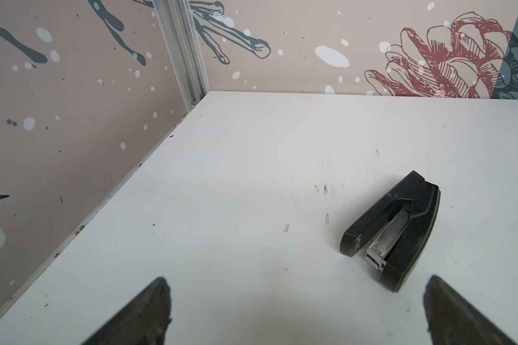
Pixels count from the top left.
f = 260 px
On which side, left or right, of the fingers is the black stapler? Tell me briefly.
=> Right for the black stapler.
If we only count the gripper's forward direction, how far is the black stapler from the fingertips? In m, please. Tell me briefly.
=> About 0.094 meters along the axis.
